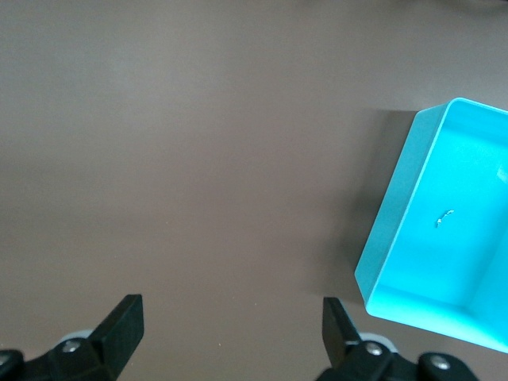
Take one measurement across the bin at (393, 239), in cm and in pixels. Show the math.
Real span ≈ 33.0 cm
Opposite edges: (431, 107), (431, 331)
Apparent span = 331 - 107 = 224 px
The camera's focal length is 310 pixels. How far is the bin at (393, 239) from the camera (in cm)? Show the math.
Depth = focal length * real span / apparent span = 310 * 33.0 / 224 = 45.7 cm
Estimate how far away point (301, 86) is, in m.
0.486
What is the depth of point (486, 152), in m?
0.498
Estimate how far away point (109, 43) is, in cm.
47.9
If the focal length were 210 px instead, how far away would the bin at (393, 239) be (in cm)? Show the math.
Depth = focal length * real span / apparent span = 210 * 33.0 / 224 = 30.9 cm
